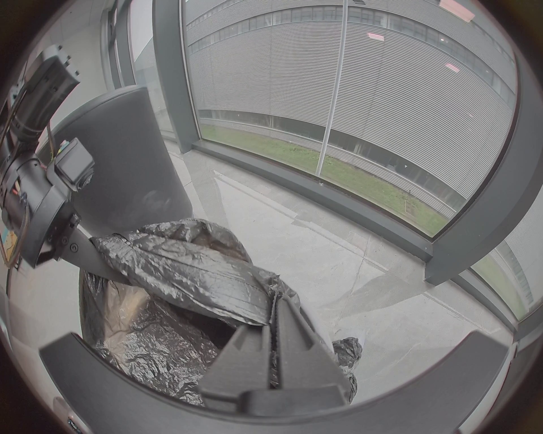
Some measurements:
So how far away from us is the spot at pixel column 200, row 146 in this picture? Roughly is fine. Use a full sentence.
The photo places the spot at pixel column 200, row 146 at a depth of 32 inches.

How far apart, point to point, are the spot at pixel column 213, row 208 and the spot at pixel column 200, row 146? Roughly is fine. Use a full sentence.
The spot at pixel column 213, row 208 and the spot at pixel column 200, row 146 are 21 inches apart.

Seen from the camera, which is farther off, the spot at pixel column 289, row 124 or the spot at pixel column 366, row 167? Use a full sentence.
Checking the spot at pixel column 289, row 124 against the spot at pixel column 366, row 167, the farther from the camera turns out to be the spot at pixel column 289, row 124.

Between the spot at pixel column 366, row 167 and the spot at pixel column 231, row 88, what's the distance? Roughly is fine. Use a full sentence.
Measured in 3D, the distance from the spot at pixel column 366, row 167 to the spot at pixel column 231, row 88 is 26 inches.

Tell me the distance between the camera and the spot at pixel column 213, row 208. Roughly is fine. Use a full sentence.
The spot at pixel column 213, row 208 lies at roughly 21 inches from the camera.

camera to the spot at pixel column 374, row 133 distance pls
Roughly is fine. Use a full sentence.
The distance between the lens and the spot at pixel column 374, row 133 is 14 inches.

